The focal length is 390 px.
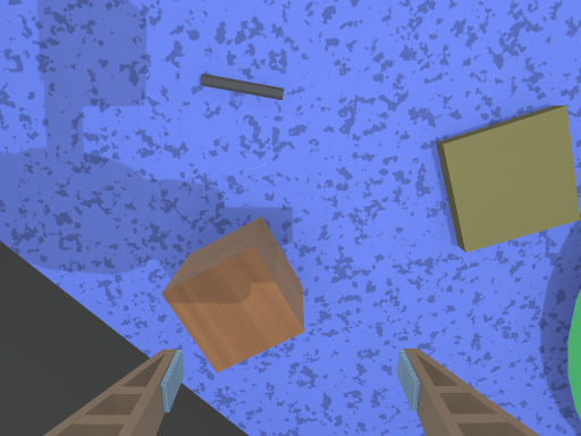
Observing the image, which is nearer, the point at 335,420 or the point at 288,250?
the point at 288,250

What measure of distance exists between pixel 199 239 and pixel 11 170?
10.1 centimetres

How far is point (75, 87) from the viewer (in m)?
0.186

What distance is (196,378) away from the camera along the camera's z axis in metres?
0.232

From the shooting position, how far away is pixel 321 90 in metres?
0.185

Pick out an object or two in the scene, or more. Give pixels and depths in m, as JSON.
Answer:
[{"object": "cube", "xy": [237, 295], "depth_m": 0.166}, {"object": "tile", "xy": [511, 178], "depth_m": 0.187}]

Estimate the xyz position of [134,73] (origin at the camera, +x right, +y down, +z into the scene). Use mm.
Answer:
(-75, -69, 184)

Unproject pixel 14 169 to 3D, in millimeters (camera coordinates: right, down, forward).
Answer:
(-142, -25, 198)

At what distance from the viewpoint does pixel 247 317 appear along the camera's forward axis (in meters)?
0.169

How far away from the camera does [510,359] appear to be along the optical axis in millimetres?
226

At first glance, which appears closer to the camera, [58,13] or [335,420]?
[58,13]

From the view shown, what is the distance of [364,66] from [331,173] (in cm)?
5.3

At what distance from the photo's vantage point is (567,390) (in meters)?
0.231

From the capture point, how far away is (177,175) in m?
0.198

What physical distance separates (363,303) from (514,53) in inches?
5.69

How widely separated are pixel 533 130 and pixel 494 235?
0.174 ft

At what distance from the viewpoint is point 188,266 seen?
18.5 cm

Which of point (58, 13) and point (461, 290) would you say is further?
point (461, 290)
